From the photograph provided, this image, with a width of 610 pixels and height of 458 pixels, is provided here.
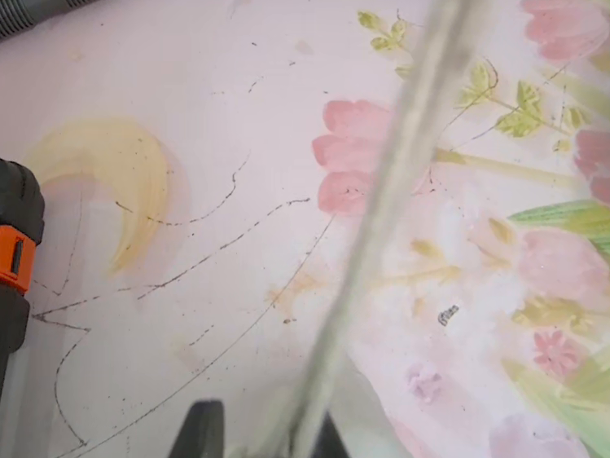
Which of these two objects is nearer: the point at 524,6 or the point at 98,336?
the point at 98,336

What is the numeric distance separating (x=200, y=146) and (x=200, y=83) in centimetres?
6.3

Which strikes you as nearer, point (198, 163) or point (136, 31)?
point (198, 163)

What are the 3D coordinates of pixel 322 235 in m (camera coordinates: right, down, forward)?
(0.012, 0.003, 0.444)

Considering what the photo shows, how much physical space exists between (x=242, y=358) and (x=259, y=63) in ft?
0.809

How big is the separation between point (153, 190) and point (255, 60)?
0.490 ft

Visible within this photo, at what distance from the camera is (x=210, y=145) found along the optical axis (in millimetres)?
476

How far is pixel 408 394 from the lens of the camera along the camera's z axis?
405 millimetres

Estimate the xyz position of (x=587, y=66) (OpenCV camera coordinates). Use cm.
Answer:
(24.2, -13.3, 48.0)

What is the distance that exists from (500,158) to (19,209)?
38.2cm

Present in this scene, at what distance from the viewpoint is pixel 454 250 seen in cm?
43.5

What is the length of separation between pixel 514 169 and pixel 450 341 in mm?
139

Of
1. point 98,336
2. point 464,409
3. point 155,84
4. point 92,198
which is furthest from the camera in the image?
point 155,84

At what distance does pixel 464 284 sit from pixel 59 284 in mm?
315

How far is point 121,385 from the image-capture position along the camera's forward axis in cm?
41.6

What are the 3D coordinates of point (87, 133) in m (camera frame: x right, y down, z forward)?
(-0.203, -0.083, 0.488)

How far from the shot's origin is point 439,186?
45.2 centimetres

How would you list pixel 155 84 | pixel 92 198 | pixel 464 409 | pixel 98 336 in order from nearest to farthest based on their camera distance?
1. pixel 464 409
2. pixel 98 336
3. pixel 92 198
4. pixel 155 84

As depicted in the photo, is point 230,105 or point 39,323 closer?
point 39,323

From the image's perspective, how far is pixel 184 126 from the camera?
19.09 inches

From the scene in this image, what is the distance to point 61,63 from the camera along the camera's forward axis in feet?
1.695

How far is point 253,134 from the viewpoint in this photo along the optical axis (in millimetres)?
478

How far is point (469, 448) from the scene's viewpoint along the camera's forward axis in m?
0.393
